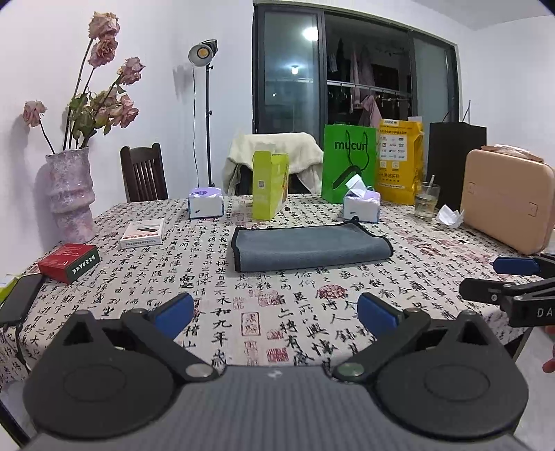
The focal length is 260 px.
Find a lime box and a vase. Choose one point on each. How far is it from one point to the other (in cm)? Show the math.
Lime box: pixel (270, 189), depth ≈ 66.2 cm
Vase: pixel (71, 194), depth ≈ 47.6 cm
Difference in the image plane ≈ 47.6 cm
Depth difference = 66.2 - 47.6 = 18.6 cm
Distance = √(difference in the image plane² + depth difference²) = √(47.6² + 18.6²) = 51.1 cm
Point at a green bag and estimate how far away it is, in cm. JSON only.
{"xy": [349, 163], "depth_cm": 83.4}
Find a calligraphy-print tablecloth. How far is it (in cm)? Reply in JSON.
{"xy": [278, 312], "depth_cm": 32.9}
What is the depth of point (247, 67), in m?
1.906
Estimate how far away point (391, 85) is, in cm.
317.2
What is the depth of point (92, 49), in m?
0.341
